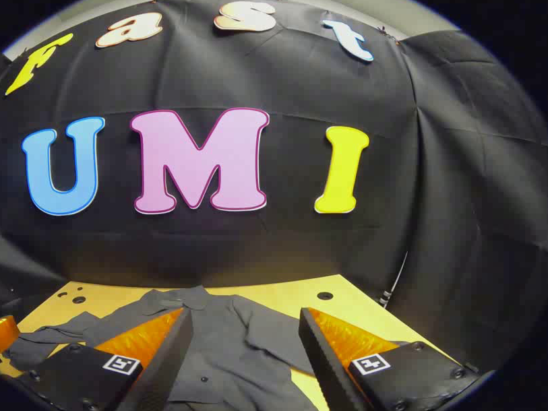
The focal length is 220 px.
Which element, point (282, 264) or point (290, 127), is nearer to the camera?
point (290, 127)

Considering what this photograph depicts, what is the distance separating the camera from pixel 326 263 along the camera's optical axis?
2.570ft

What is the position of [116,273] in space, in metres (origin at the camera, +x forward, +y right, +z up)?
(0.570, -0.539, -0.265)

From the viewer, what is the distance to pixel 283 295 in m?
0.68

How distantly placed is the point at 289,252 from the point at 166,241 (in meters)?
0.40

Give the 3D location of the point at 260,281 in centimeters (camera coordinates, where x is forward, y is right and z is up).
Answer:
(73.3, -4.3, -31.1)

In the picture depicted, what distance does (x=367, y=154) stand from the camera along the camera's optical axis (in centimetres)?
67.4

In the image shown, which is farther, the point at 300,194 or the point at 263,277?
the point at 263,277

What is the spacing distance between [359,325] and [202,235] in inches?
21.37

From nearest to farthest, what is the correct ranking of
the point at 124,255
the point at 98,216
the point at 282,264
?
1. the point at 98,216
2. the point at 124,255
3. the point at 282,264

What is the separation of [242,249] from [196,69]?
62.2 cm

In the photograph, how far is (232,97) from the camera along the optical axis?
0.50 m

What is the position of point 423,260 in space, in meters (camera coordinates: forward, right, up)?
(0.663, 0.586, -0.221)

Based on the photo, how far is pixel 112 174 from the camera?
459 mm

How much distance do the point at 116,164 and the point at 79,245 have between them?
0.36 metres

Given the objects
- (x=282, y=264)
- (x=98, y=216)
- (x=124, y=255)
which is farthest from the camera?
(x=282, y=264)

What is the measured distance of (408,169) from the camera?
733mm

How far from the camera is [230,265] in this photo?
66.9cm

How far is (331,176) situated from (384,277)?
0.55 metres

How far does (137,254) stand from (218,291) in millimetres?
313

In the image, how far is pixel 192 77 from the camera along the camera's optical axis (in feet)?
1.48

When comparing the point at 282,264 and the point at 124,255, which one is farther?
the point at 282,264

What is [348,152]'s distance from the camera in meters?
0.64
